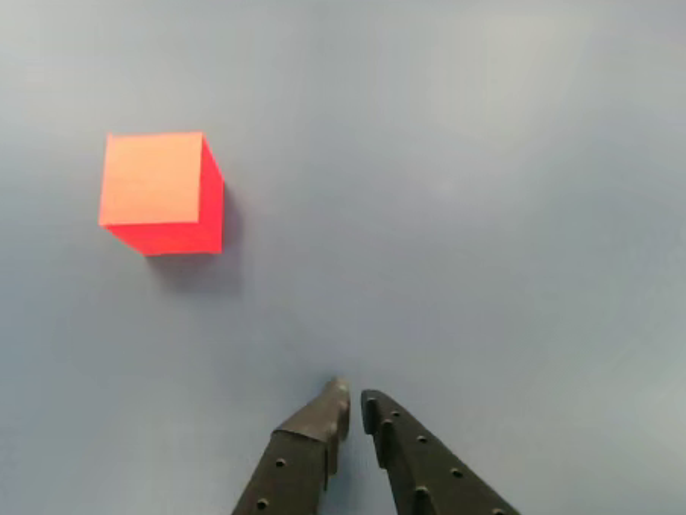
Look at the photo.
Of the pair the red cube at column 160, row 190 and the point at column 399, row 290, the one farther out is the point at column 399, row 290.
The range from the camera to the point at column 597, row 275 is 16 centimeters.
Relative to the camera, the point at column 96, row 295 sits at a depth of 14 centimeters.
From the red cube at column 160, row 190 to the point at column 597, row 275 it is 17 centimeters.
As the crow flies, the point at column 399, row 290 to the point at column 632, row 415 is 9 centimeters.
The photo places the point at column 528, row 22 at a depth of 19 centimeters.
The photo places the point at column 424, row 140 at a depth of 17 centimeters.
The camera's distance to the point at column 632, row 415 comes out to 15 centimeters.
